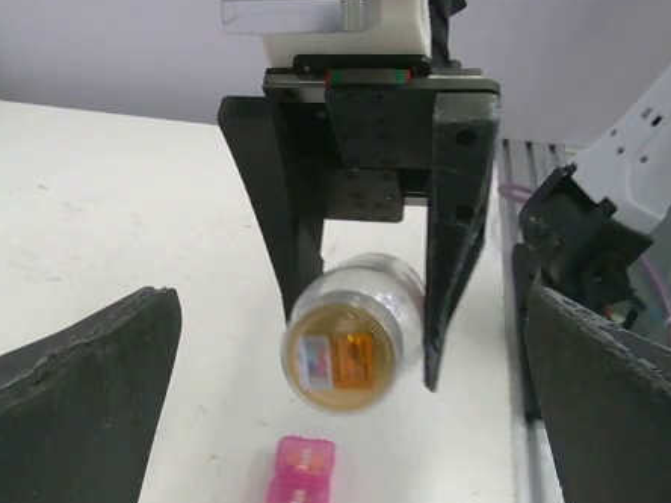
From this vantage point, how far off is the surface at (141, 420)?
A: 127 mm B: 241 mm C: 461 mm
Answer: A
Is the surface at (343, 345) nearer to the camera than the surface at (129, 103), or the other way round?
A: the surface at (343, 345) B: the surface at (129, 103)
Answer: A
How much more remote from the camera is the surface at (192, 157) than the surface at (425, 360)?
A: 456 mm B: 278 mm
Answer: A
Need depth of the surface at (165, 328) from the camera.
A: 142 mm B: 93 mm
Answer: A
